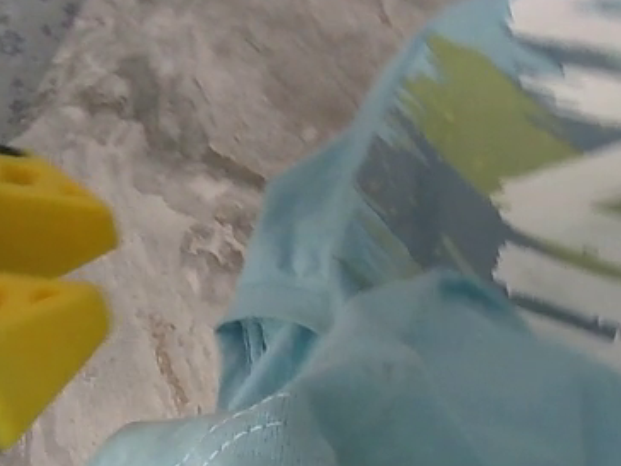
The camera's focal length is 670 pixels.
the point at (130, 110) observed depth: 532 millimetres
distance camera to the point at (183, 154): 472 millimetres
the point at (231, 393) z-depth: 349 millimetres
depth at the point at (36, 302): 153 millimetres
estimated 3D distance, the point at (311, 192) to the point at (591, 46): 152 millimetres
